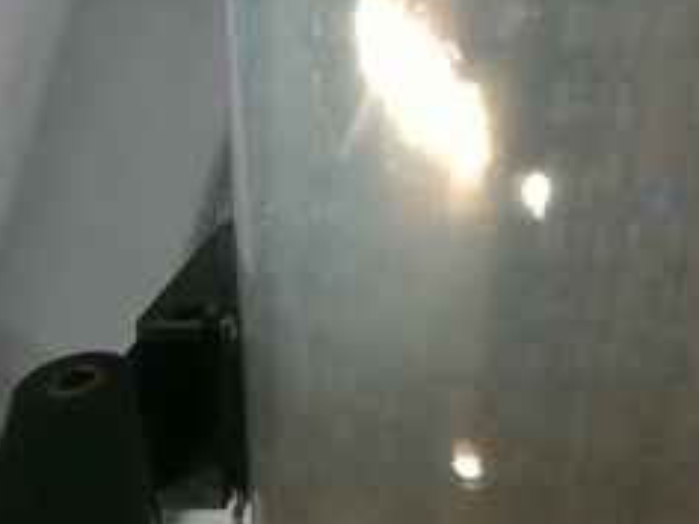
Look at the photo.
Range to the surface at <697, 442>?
The camera is 2.4 in from the surface at <697, 442>.
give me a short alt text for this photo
black gripper part beside a glossy gray-green surface with bright glare.
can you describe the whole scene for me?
a glossy gray-green surface fills most of the view, with a large streak of glare near the top and a couple of smaller bright spots. a black gripper part with a brass-colored ring around a hole sits at the lower left. behind it is a pale gray, finely textured background.
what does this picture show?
it's a blurry close-up of a shiny grayish surface with bright light reflections, next to a black gripper part on the left.
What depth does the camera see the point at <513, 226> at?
It's roughly 2.1 in from the lens.
